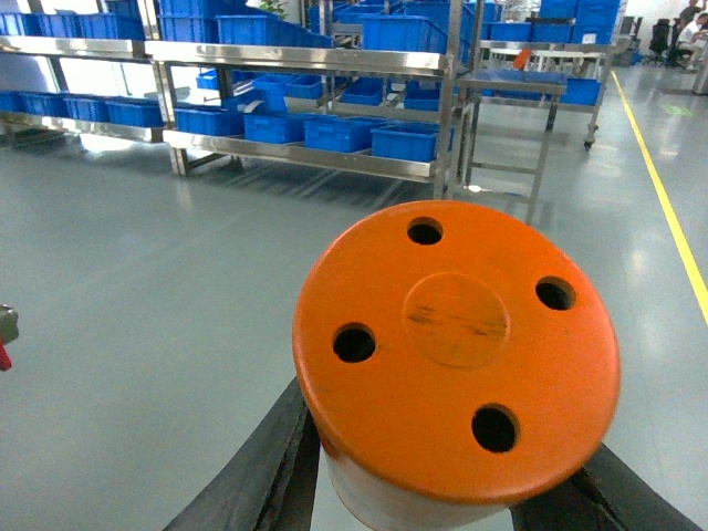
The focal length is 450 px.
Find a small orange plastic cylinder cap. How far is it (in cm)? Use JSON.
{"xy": [456, 343], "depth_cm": 6.3}
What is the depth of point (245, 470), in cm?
6.8
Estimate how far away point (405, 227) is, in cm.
7.0
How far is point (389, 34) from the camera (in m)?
2.031
